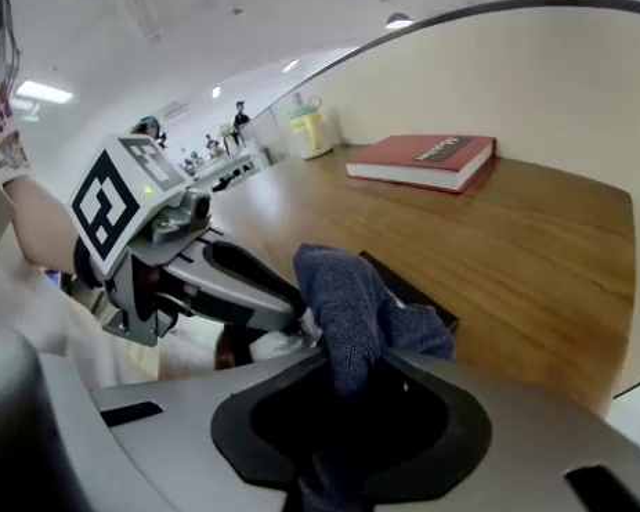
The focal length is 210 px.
Can you tell me whether the cloth or the spot at pixel x=389, y=181 is closer to the camera?

The cloth.

